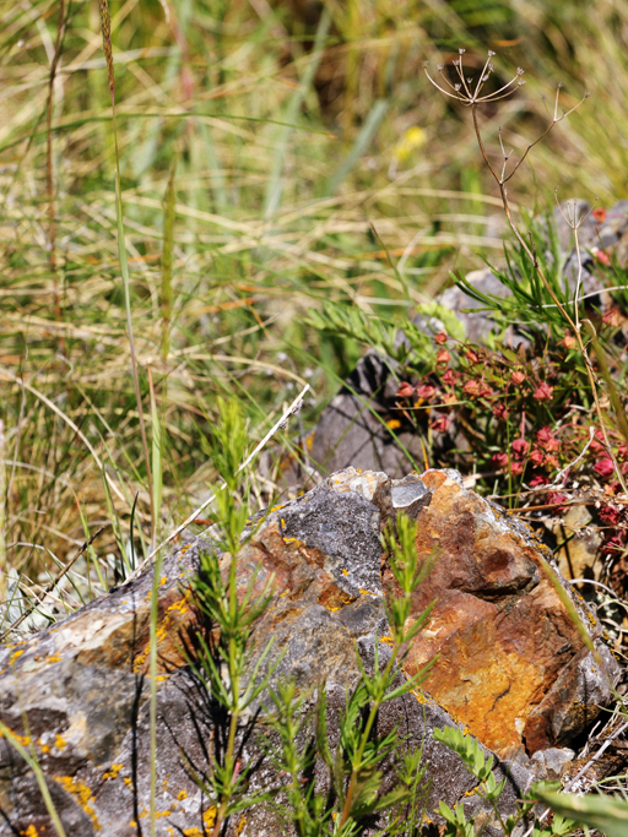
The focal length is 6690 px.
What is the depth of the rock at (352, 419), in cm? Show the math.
Edges: (288, 465), (421, 465)
Actual size ≈ 6.5 cm
Size in the image = 421 - 288 = 133 px
Distance from the camera = focal length · actual size / size in the image = 6690 · 6.5 / 133 = 327.0 cm
